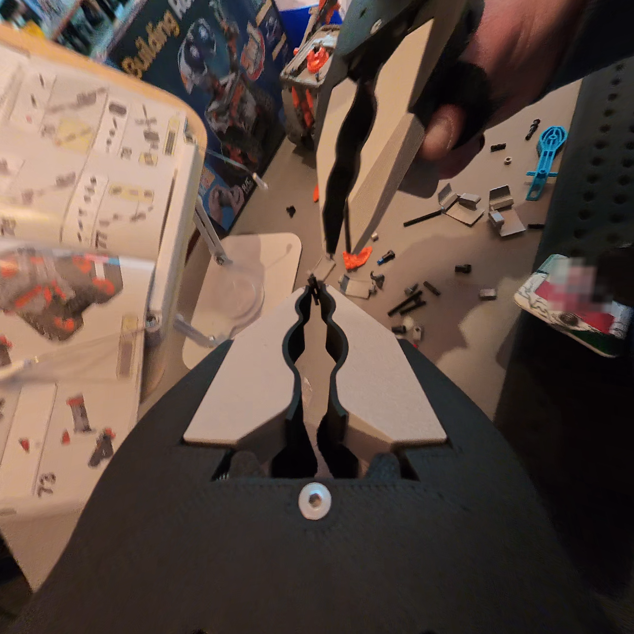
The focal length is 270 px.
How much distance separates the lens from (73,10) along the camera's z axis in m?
2.778

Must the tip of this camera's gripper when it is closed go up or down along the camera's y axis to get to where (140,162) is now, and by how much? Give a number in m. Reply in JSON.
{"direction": "up", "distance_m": 0.127}

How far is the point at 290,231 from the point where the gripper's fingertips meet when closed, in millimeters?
292

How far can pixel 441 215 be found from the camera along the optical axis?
336 millimetres

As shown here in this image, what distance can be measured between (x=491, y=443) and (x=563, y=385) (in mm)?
240

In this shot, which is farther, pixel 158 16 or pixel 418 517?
pixel 158 16

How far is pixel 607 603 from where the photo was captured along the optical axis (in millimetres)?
187

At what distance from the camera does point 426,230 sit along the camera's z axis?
1.105 feet

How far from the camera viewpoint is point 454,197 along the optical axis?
0.328 metres

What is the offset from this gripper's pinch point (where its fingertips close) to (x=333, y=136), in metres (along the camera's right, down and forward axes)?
(0.009, -0.089, 0.002)

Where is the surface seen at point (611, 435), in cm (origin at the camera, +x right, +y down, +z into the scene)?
(23.1, 9.3, 20.9)

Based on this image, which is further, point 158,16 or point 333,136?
point 158,16

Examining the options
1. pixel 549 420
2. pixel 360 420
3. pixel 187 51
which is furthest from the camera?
pixel 187 51

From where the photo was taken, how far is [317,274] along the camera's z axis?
371mm

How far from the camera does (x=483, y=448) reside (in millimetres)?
62

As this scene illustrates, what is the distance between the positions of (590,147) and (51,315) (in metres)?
0.511

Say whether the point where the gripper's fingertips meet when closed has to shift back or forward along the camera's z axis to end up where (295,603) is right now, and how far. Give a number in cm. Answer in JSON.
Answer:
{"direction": "back", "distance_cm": 11.3}

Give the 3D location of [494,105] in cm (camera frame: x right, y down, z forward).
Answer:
(11.2, -13.3, 16.7)

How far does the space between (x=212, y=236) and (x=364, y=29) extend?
28.7cm

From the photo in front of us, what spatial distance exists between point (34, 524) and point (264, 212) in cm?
61.4

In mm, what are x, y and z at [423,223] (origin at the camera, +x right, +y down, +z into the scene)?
(136, -121, 341)

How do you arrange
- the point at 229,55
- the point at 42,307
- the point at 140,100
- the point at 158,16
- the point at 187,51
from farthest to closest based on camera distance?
the point at 229,55 > the point at 187,51 > the point at 158,16 > the point at 140,100 > the point at 42,307

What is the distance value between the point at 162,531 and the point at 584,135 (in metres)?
0.460

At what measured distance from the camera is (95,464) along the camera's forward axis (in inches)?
7.19

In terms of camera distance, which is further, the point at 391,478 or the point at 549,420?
the point at 549,420

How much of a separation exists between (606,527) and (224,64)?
0.627 m

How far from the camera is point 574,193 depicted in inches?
10.75
